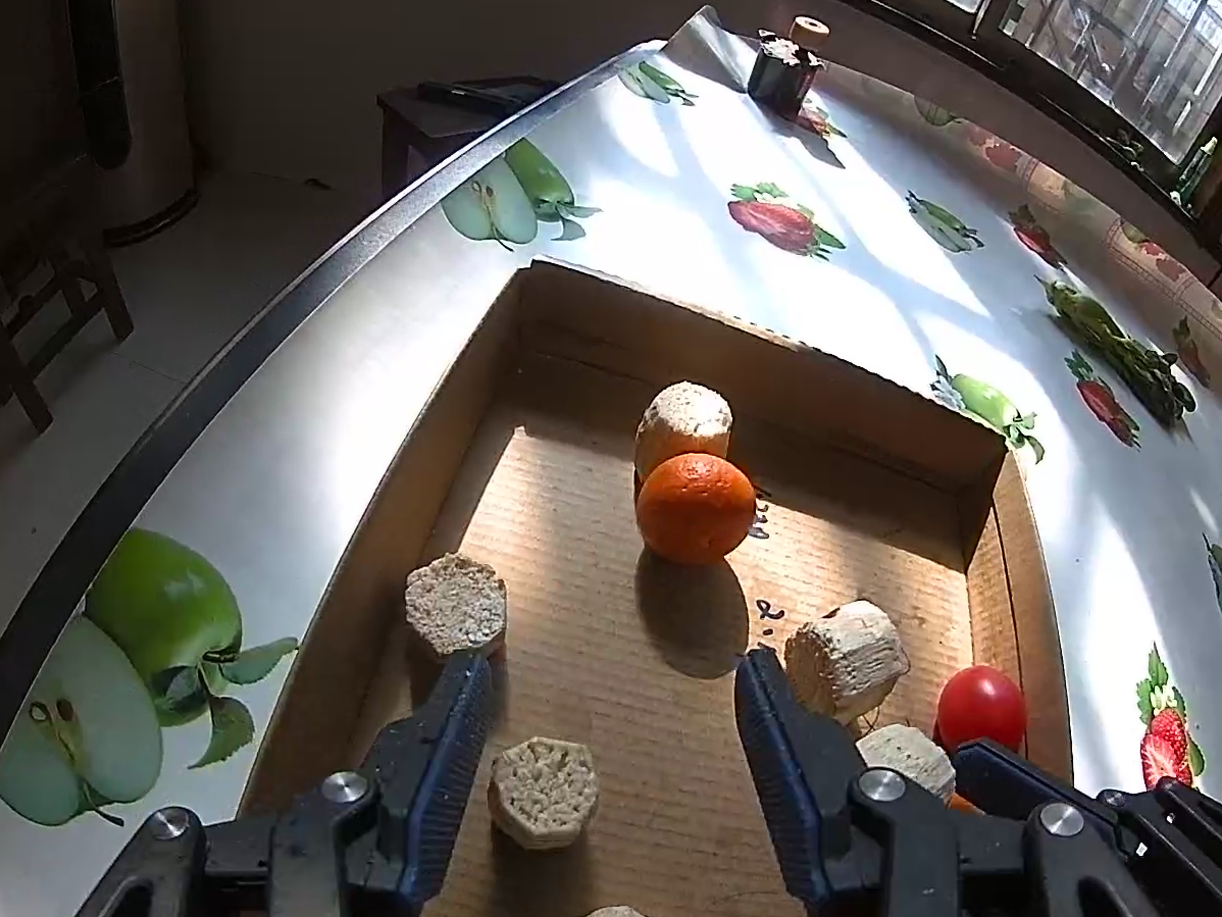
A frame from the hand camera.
Need depth of the red tomato at [982, 704] from the camera.
Answer: 15.9 cm from the camera.
Is the orange at [694, 510] more than 8 cm wide, edge to edge?
Answer: no
